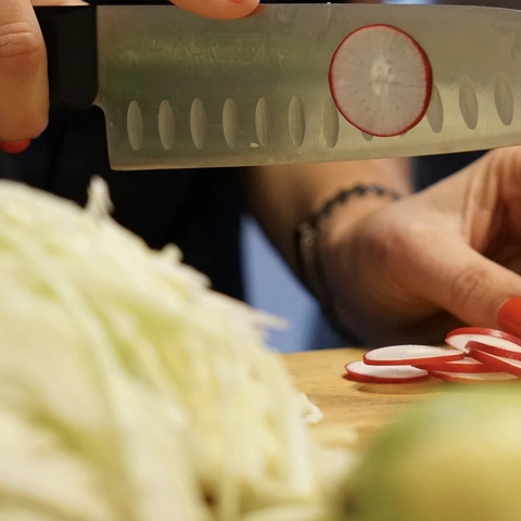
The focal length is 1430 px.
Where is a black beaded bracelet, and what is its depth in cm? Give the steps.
Location: (314, 252)
Edges: (320, 313), (342, 190)
Apparent size = sqrt((342 - 320)^2 + (313 - 190)^2) = 125 px
Real size ≈ 4.2 cm
Depth = focal length * real size / apparent size = 1430 * 4.2 / 125 = 48.0 cm
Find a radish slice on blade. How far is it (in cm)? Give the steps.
Location: (380, 79)
Edges: (363, 27), (398, 135)
Apparent size = sqrt((398 - 363)^2 + (135 - 27)^2) = 114 px
Real size ≈ 3.0 cm
Depth = focal length * real size / apparent size = 1430 * 3.0 / 114 = 37.6 cm
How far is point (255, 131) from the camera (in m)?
0.38
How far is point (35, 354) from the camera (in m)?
0.23
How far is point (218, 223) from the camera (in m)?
0.55
